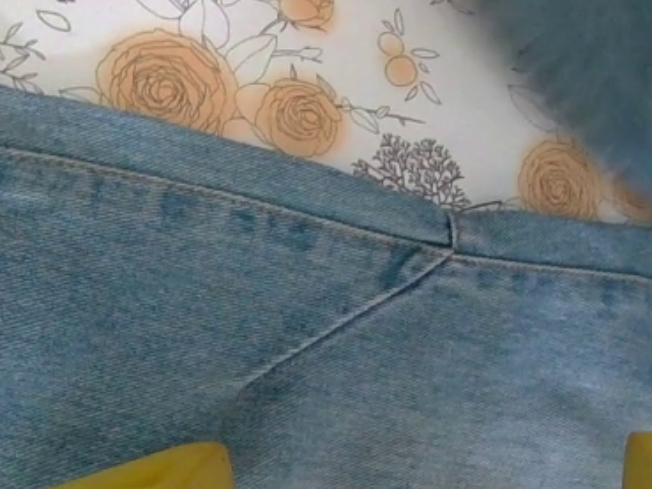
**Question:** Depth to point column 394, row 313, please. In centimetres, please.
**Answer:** 22.7 cm

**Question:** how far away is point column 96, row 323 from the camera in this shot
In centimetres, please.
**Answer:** 19.6 cm

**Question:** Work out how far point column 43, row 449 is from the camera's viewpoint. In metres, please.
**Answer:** 0.188 m

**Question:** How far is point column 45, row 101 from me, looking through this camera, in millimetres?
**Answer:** 197 mm

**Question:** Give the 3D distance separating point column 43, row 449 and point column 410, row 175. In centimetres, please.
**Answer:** 13.6 cm

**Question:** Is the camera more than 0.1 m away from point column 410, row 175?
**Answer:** yes

